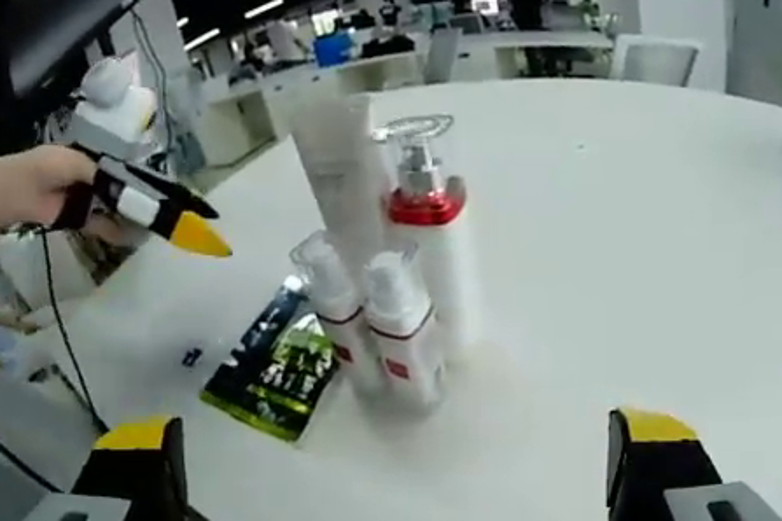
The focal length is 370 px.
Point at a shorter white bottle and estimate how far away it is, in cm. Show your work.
Pixel: (397, 303)
Opposite edges: (374, 340), (434, 321)
Span in the image = √((434 − 374)² + (340 − 321)²) = 63 px
Physical span ≈ 3.3 cm
Depth = focal length × physical span / span in the image = 370 × 3.3 / 63 = 19.4 cm
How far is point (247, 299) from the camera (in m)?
0.381
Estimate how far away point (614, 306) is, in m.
0.262
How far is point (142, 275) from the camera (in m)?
0.498
